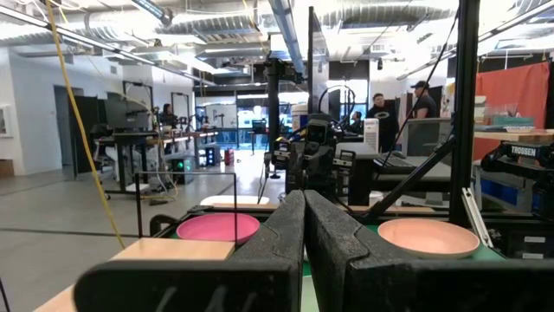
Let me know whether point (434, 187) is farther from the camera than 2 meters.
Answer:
no
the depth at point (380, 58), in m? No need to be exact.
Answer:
4.91 meters.
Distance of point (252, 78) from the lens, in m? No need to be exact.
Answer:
It's roughly 5.16 meters from the lens.
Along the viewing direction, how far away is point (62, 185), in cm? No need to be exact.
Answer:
It's about 446 centimeters away.
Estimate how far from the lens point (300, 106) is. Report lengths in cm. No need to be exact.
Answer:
It's about 135 centimeters away.
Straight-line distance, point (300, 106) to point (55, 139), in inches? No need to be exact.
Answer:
They're about 232 inches apart.
